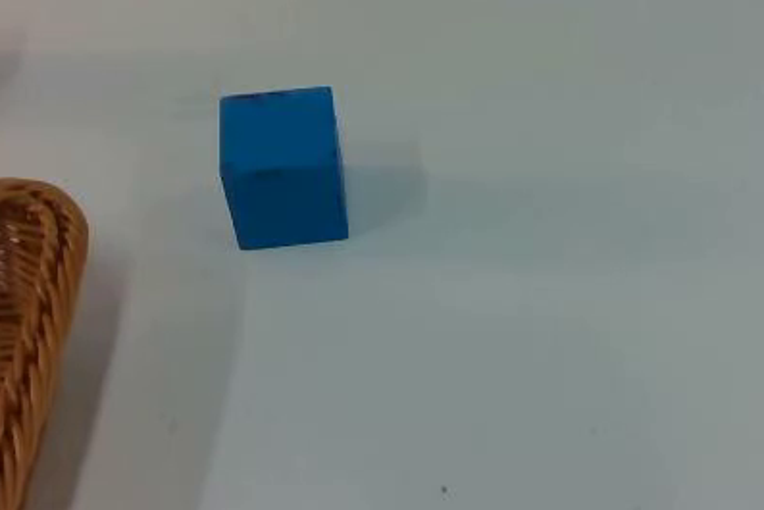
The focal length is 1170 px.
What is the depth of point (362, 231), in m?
0.532
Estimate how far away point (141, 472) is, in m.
0.453
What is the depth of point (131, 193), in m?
0.553
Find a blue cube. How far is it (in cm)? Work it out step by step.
Position in the image: (281, 164)
Endpoints: (272, 93), (289, 242)
Size in pixels = √((289 − 272)² + (242 − 93)²) = 150 px
True size ≈ 6.6 cm
Depth = focal length × true size / size in pixels = 1170 × 6.6 / 150 = 51.5 cm
